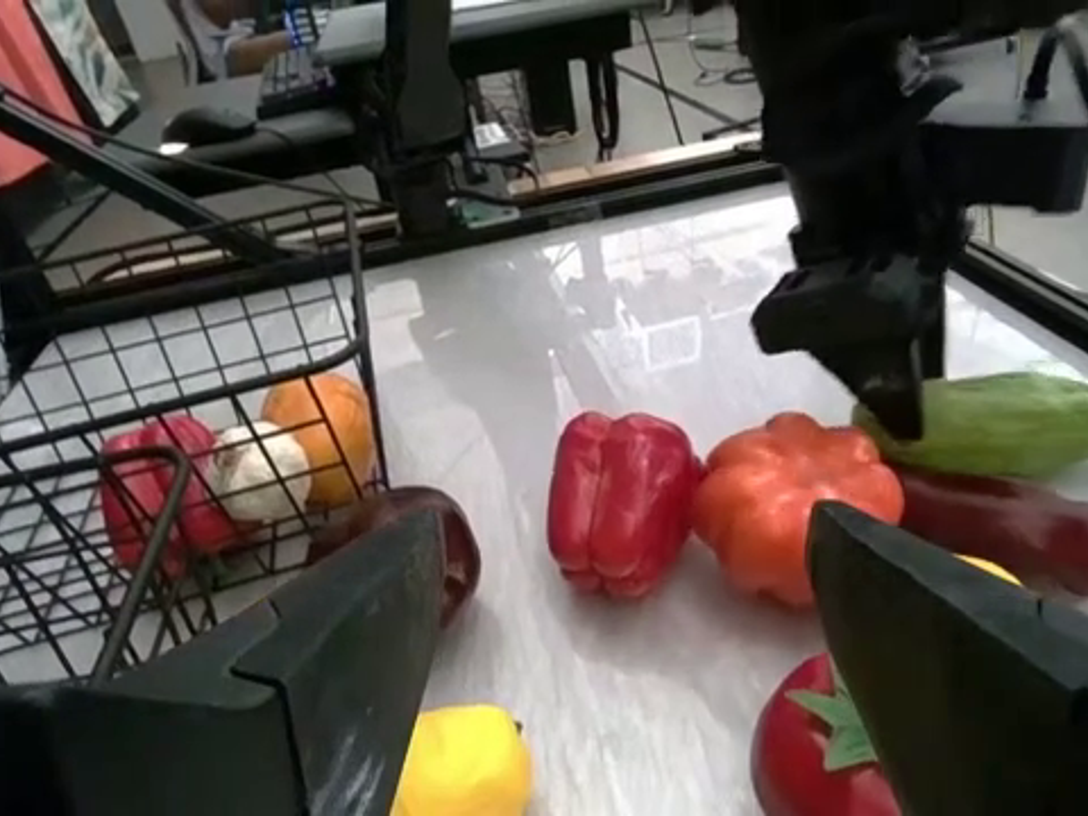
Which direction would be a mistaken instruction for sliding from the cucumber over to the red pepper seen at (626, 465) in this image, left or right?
right
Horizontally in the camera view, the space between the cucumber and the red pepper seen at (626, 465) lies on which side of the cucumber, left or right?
left
